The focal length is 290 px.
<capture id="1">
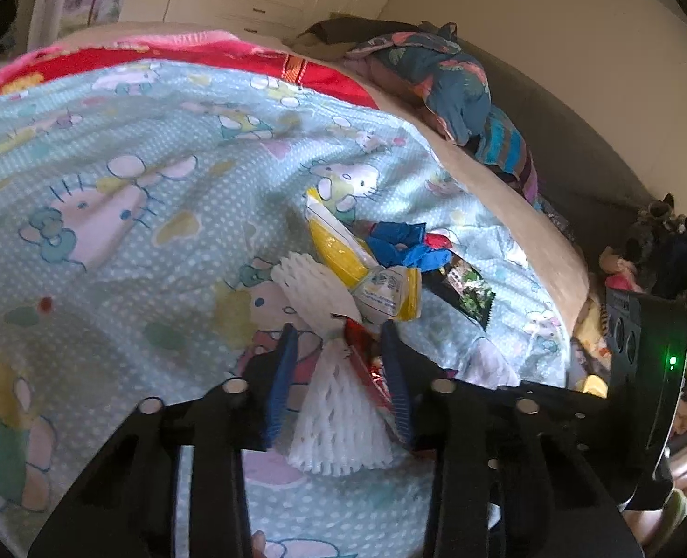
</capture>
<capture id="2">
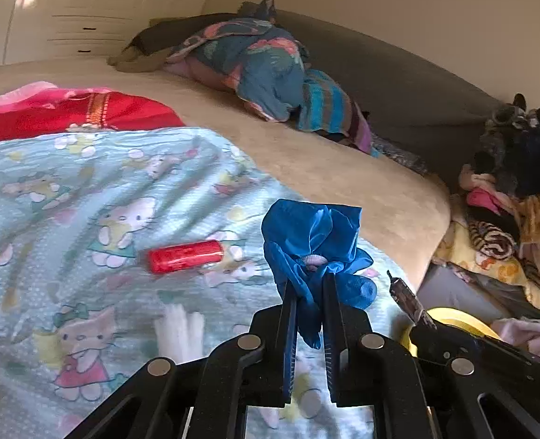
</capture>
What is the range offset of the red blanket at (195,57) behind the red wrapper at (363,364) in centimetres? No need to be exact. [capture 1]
26cm
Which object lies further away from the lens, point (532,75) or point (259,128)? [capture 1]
point (532,75)
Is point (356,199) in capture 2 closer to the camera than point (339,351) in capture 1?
no
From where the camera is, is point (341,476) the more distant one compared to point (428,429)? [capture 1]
yes
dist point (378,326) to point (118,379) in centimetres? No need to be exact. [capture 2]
31cm
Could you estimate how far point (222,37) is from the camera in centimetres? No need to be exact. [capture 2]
117cm
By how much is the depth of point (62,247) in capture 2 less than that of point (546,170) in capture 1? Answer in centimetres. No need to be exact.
96cm
